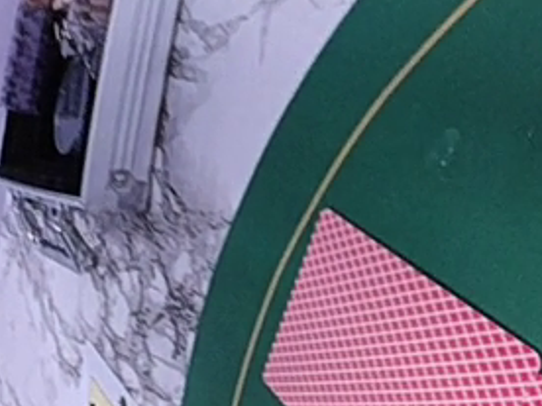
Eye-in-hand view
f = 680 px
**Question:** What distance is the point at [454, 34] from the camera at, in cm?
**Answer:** approximately 17.1 cm

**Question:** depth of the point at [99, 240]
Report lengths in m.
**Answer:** approximately 0.363 m

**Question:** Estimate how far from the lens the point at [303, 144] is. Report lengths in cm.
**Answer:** approximately 22.1 cm

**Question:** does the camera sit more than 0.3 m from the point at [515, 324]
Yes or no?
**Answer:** no

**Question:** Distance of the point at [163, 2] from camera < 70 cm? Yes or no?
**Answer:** yes

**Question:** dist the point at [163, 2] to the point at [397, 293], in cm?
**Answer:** approximately 19.7 cm

